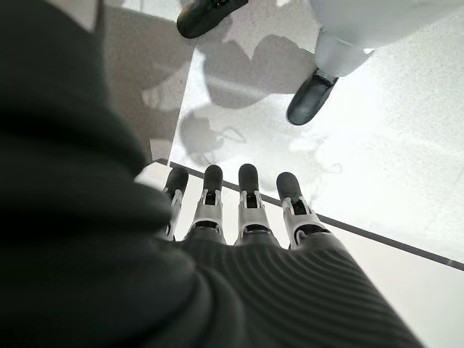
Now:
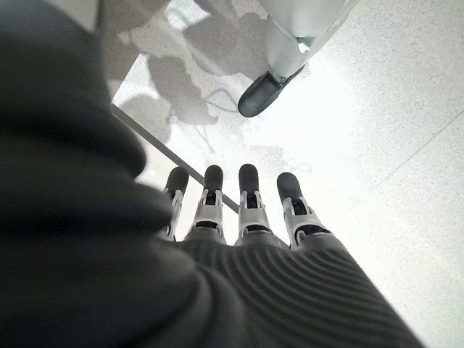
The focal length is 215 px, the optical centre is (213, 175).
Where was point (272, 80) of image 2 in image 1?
[321, 80]
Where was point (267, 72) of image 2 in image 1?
[314, 74]
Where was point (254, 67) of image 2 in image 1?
[294, 75]
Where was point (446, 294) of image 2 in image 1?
out of view
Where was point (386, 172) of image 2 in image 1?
out of view
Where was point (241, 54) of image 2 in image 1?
[275, 69]
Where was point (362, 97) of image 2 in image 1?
[423, 57]
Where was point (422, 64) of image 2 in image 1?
out of view
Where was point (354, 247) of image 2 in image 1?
out of view
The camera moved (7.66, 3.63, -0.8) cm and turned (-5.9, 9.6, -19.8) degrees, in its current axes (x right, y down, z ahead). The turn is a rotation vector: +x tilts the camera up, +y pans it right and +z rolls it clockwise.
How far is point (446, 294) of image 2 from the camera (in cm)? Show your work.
Match in image 1: out of view, so can't triangulate
Depth ~ 48.7 cm
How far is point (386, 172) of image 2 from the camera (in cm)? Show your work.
Match in image 1: out of view, so can't triangulate
Depth ~ 49.5 cm
